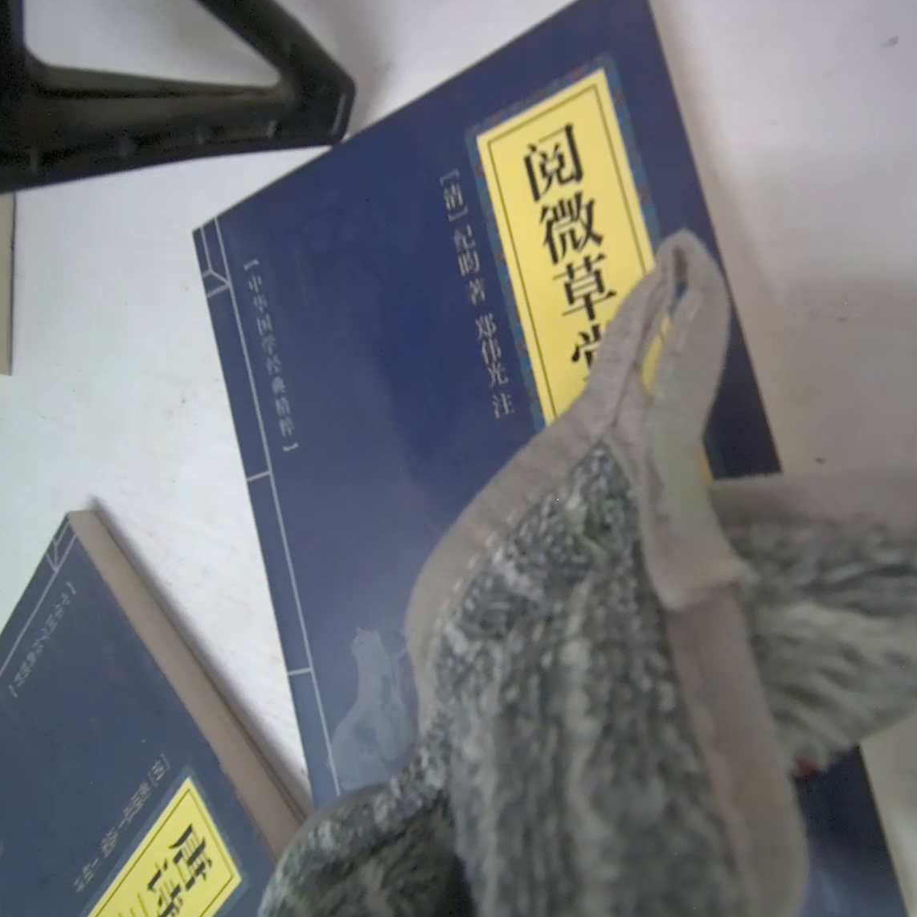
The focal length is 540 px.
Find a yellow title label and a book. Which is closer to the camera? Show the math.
Yellow title label: at (555, 153), depth ≈ 12.3 cm
Book: at (105, 812), depth ≈ 16.7 cm
Comparison: 12.3 < 16.7
Answer: yellow title label
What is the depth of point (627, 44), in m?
0.12
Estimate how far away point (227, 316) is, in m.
0.16
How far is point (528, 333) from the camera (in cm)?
12.5
